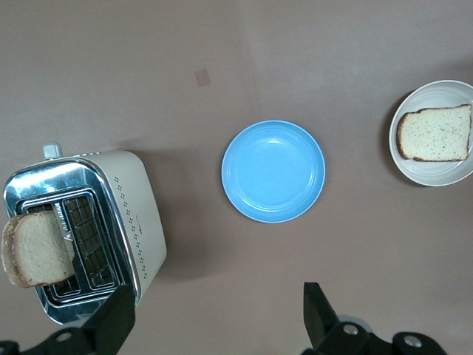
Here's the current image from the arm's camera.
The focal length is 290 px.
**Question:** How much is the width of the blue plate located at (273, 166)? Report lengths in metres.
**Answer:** About 0.199 m.

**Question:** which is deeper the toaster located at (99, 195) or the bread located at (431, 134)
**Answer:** The bread.

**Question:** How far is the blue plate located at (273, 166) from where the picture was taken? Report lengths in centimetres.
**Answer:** About 56.3 cm.

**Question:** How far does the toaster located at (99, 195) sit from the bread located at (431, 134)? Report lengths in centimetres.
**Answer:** About 58.8 cm.

